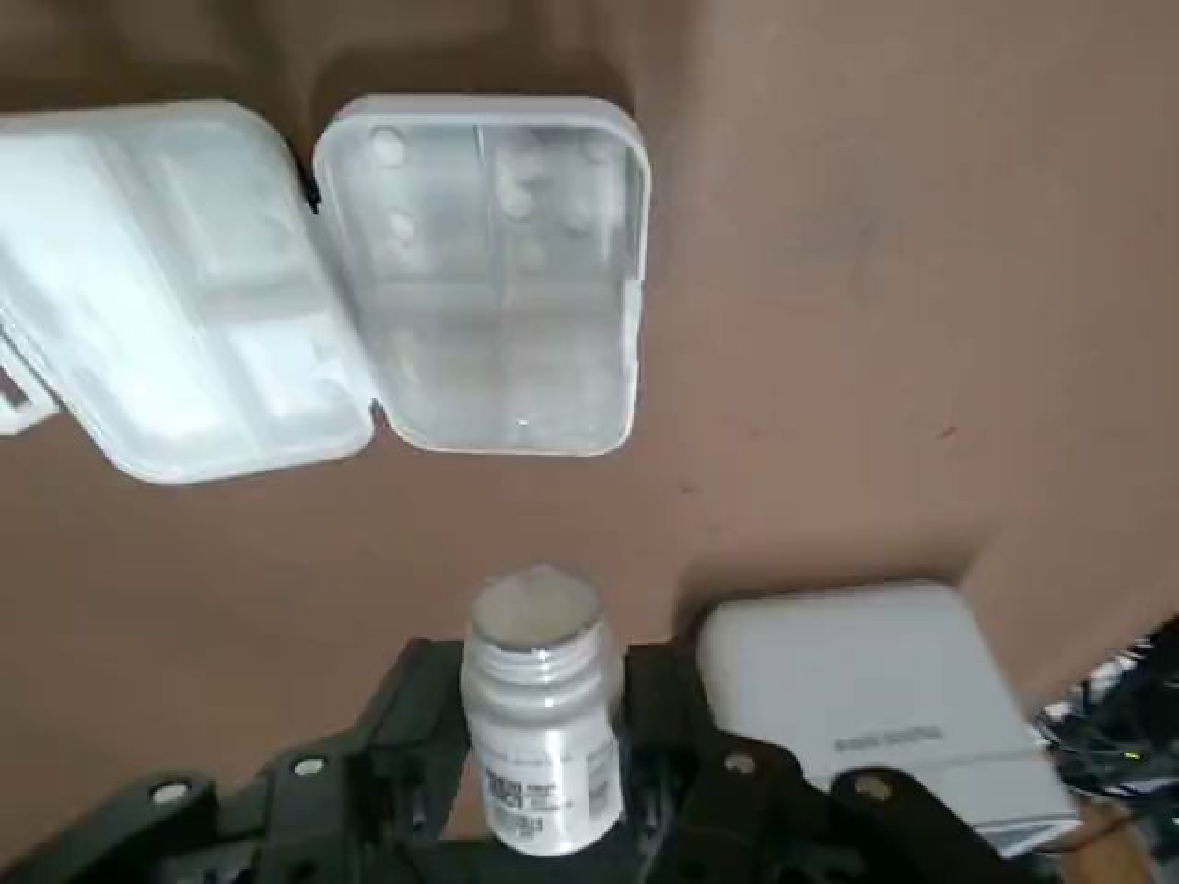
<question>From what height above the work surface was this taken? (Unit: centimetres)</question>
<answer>It's 16.7 centimetres up.</answer>
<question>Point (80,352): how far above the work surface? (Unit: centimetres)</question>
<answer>It's 2.1 centimetres up.</answer>
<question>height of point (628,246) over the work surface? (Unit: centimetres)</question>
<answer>Its height is 2.2 centimetres.</answer>
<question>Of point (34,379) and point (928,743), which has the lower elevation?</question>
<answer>It's point (34,379).</answer>
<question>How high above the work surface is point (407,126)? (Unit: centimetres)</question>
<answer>It's 1.7 centimetres up.</answer>
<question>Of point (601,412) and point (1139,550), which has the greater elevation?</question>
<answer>It's point (601,412).</answer>
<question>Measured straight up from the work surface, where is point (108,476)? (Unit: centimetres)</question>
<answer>Its height is 0.0 centimetres.</answer>
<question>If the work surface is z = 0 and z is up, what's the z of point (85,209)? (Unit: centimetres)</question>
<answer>It's 1.9 centimetres up.</answer>
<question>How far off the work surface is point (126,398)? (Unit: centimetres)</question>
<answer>Its height is 2.0 centimetres.</answer>
